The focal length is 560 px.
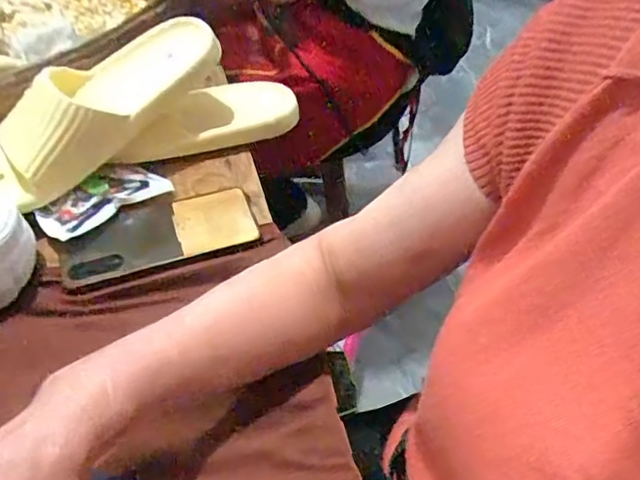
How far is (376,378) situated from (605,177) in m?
0.89

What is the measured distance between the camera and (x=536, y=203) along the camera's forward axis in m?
0.26

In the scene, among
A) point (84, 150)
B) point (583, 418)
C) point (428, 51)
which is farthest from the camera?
point (428, 51)

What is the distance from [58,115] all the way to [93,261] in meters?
0.12

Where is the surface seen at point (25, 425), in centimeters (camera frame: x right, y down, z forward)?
(-13.8, 8.7, 26.1)

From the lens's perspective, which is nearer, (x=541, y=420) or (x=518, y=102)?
(x=541, y=420)

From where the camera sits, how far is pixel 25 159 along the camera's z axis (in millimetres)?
503

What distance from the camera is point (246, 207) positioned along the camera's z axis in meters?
0.49

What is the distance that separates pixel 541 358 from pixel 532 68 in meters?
0.13

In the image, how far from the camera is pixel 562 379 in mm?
220

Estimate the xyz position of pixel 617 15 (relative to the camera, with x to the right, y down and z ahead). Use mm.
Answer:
(126, -95, 235)

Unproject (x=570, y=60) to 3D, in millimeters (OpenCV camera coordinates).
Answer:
(109, -78, 242)

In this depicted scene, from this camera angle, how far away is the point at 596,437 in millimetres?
202

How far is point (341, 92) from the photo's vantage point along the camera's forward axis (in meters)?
0.76

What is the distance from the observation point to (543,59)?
251mm

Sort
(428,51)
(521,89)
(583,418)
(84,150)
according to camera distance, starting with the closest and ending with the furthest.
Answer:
(583,418) → (521,89) → (84,150) → (428,51)

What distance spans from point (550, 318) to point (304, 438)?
20.6cm

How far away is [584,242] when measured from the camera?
0.22 meters

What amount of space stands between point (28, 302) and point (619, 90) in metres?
0.43

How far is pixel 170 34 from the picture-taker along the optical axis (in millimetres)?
527

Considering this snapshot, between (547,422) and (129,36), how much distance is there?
583 mm

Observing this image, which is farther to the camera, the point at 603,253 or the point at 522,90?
the point at 522,90
